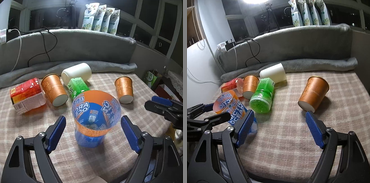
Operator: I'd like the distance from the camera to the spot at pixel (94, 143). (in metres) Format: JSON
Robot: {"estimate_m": 0.150}
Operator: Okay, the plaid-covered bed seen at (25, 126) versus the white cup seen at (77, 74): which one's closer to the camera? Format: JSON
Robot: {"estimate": "plaid-covered bed"}
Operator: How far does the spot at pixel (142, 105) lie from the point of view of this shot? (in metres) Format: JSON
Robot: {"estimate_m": 0.299}
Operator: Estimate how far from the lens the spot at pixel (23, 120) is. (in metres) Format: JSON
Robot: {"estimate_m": 0.184}
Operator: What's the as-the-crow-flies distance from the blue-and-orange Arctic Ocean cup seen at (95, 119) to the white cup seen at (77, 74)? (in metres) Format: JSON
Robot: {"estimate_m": 0.208}
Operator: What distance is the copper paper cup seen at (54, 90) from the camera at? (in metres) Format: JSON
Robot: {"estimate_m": 0.221}
